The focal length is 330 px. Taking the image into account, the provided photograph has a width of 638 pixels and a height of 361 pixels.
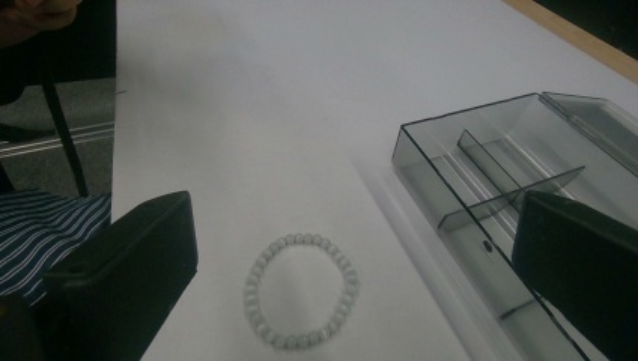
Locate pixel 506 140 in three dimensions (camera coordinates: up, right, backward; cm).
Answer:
(3.3, 15.8, -27.3)

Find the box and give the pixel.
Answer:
(498, 187)

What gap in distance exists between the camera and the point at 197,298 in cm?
18.0

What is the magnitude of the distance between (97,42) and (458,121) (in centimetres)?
142.0

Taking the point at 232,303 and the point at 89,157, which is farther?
the point at 89,157

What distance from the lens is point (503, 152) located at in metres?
0.267

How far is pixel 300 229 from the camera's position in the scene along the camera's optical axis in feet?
0.697

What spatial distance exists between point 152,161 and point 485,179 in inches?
9.75

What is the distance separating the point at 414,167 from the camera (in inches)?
8.46

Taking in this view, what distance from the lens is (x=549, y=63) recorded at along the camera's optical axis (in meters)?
0.364

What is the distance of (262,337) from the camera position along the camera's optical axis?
170 mm

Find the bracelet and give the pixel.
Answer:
[301,291]

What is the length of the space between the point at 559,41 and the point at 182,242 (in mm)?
495

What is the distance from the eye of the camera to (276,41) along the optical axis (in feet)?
1.183

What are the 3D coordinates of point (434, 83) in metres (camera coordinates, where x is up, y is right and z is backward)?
(0.097, 0.116, -0.328)

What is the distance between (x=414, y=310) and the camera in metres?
0.184

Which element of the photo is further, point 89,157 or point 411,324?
point 89,157

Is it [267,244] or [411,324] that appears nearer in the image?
[411,324]

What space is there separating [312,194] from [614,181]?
0.200 m
